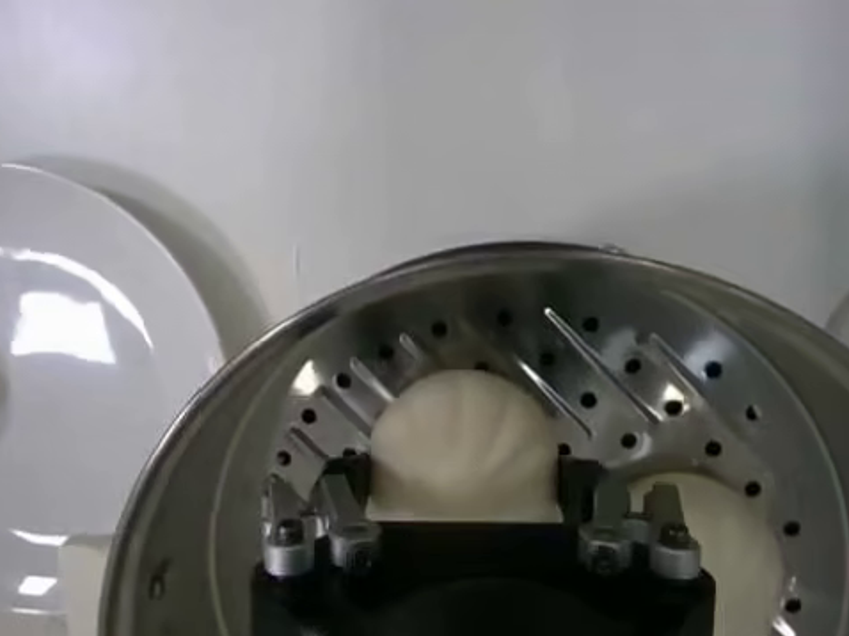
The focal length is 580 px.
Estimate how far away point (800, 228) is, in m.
0.366
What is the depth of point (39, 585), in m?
0.433
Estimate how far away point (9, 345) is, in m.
0.415
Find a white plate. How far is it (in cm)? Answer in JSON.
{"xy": [7, 262], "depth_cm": 40.5}
